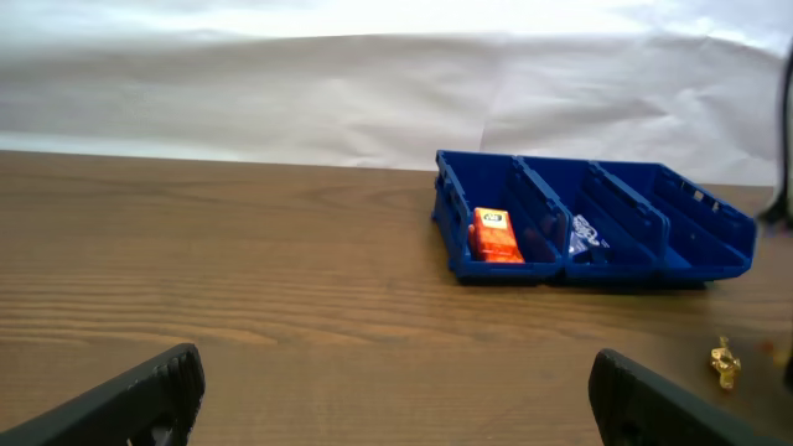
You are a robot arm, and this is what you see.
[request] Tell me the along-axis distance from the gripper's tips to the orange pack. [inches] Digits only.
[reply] 11
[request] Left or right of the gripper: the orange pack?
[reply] right
